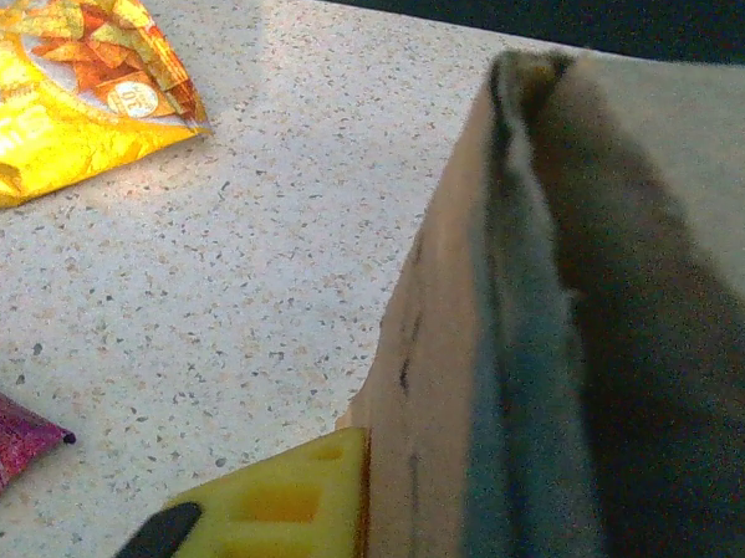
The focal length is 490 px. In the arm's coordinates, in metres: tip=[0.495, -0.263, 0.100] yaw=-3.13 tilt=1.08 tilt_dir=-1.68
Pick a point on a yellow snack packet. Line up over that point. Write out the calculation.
Yellow snack packet: pixel (64, 93)
Spot straight below the gripper: (328, 519)
Offset right in the image ≈ -0.129 m
Offset up in the image ≈ 0.159 m
Image right, in the arm's axes = (cos(yaw), sin(yaw)) = (cos(-3.13), sin(-3.13)) = (-1.000, -0.012)
Image up, in the arm's axes = (-sin(yaw), cos(yaw)) = (0.012, -1.000)
Move = offset right × image right + offset up × image up = -0.129 × (-1.000, -0.012) + 0.159 × (0.012, -1.000) = (0.131, -0.157) m
Goal = tip + move = (0.495, -0.263) + (0.131, -0.157) = (0.626, -0.420) m
Length of the move = √(0.131² + (-0.157)²) = 0.204 m
Lined up before moving (within 0.02 m)? 0.204 ≥ 0.02, so no
